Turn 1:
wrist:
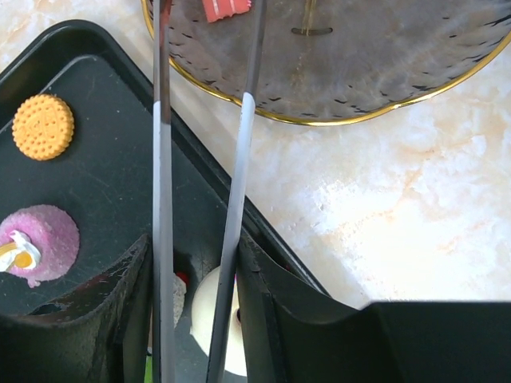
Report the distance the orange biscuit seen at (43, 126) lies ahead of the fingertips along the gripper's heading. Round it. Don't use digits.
Twelve centimetres
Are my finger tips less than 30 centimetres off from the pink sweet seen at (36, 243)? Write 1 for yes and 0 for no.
1
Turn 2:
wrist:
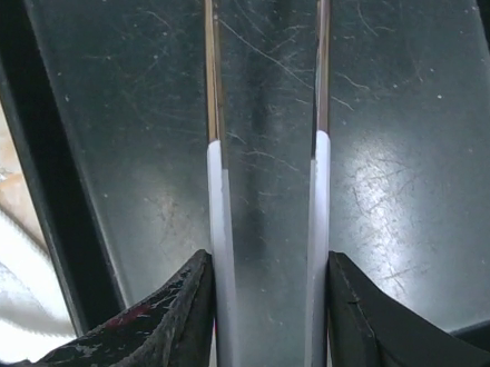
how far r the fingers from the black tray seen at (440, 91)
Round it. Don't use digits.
Fourteen centimetres
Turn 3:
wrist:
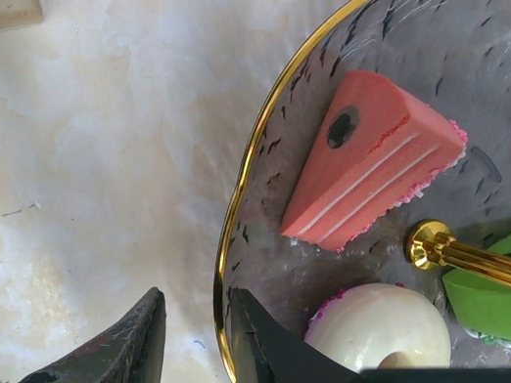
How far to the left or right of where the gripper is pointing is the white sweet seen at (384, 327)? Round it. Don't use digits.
Right by eight centimetres
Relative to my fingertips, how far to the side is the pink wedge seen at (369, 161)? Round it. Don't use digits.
Right by six centimetres
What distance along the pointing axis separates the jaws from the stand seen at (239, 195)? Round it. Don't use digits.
Five centimetres
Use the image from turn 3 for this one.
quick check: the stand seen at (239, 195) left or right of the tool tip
Right
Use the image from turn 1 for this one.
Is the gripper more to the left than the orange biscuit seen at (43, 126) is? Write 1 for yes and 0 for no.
0
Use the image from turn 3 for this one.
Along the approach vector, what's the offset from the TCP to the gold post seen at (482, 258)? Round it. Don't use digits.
Three centimetres
